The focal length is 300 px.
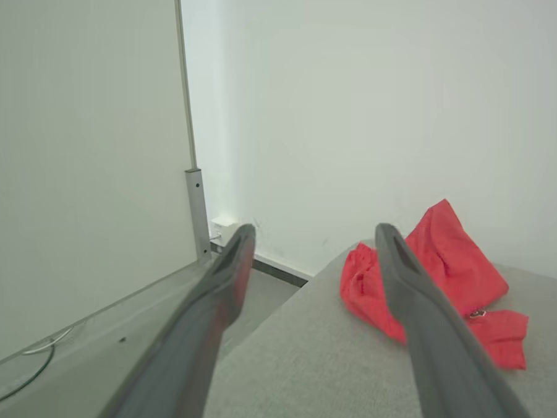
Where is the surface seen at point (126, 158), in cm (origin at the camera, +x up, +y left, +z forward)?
(12.5, 37.4, 78.5)

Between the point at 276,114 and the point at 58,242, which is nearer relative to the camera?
the point at 58,242

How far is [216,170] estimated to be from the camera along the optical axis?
1.046 meters

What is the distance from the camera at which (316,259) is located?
884mm

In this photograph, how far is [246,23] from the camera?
0.840 m

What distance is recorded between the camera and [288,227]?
36.19 inches

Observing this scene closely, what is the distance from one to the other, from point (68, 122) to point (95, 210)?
20.2 centimetres

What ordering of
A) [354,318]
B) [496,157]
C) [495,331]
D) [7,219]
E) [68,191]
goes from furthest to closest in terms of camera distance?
[68,191]
[7,219]
[496,157]
[354,318]
[495,331]

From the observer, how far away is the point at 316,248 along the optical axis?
0.874 meters

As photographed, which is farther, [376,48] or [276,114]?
[276,114]

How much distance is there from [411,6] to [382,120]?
22.7cm

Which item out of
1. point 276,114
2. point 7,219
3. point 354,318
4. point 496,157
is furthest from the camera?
point 276,114

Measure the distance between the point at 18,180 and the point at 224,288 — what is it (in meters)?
0.743

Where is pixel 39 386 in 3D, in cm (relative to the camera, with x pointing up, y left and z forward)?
(-41.2, 55.6, 70.3)

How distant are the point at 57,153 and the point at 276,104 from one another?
51.8cm

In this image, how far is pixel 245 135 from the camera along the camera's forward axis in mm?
938

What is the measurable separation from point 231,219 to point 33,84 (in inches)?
24.28

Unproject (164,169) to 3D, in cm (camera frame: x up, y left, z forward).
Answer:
(11.0, 31.0, 86.6)

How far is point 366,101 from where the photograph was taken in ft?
2.246

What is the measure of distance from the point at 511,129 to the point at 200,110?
0.803m

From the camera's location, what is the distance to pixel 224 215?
1.090 metres

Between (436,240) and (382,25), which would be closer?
(436,240)

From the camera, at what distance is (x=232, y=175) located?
3.333 ft
